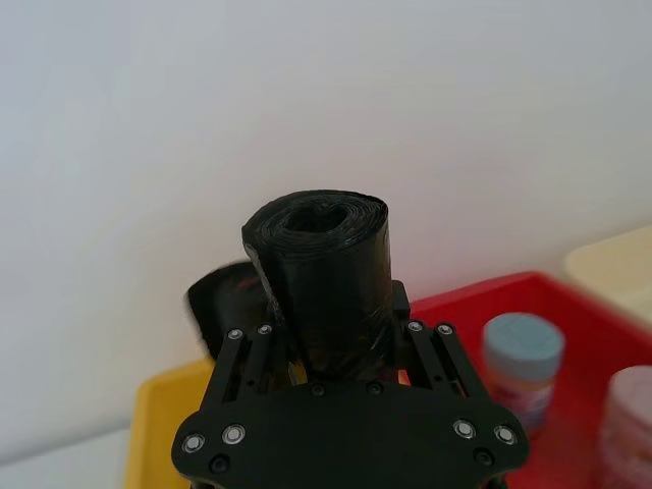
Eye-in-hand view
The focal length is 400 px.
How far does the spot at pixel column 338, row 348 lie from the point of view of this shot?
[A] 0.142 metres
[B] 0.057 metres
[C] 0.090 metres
[A]
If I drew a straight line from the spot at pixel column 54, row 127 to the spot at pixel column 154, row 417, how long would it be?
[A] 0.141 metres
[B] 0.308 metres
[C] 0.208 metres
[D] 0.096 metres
[C]
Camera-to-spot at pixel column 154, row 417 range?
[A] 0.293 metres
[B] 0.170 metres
[A]
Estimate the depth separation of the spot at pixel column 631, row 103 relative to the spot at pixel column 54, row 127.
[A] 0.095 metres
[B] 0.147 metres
[B]
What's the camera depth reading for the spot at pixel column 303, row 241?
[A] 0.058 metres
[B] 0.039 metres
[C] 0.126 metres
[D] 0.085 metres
[C]
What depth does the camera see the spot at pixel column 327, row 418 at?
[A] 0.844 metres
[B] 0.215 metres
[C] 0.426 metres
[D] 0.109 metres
[D]
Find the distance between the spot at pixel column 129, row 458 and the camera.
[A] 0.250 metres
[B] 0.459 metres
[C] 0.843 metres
[A]
